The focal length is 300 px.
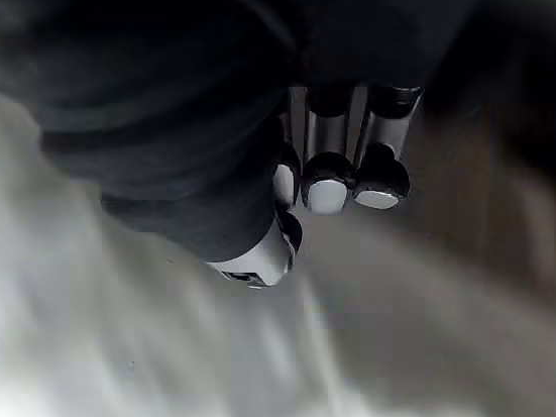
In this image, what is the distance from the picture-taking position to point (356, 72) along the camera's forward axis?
0.255 ft

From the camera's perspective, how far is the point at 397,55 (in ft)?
0.235

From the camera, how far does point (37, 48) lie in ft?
0.146

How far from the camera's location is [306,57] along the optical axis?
0.073 metres

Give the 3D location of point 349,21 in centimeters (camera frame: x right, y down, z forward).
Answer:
(1.5, -3.8, 6.5)

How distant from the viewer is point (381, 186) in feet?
0.401

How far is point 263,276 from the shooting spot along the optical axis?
10.4cm

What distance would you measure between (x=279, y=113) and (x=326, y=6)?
0.024 meters

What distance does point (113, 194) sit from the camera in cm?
6.3

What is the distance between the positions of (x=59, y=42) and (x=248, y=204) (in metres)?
0.044

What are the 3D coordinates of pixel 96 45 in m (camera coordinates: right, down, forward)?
(-0.025, -0.022, 0.044)

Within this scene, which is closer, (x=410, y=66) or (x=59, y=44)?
(x=59, y=44)

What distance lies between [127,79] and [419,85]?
67 millimetres

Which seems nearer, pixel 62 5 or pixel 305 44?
pixel 62 5

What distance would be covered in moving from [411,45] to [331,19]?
19mm

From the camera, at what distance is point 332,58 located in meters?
0.074

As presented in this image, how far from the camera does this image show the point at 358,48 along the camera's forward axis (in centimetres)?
7.1

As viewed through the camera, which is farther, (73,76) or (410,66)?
(410,66)

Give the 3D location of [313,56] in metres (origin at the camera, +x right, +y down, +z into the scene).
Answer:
(0.008, -0.035, 0.073)

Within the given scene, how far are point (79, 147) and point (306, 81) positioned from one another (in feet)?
0.177

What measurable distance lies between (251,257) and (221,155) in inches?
1.54
